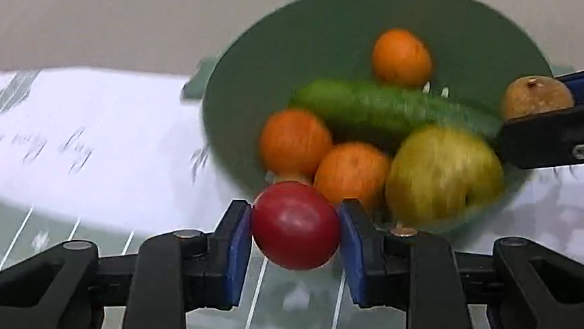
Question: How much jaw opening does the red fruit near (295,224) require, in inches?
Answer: 1.0 inches

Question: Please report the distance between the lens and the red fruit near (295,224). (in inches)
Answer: 5.2 inches

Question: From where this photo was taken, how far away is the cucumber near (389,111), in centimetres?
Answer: 30.1 centimetres

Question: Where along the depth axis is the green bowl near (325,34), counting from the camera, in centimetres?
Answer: 34.1 centimetres

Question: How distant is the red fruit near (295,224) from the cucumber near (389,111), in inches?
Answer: 7.1 inches

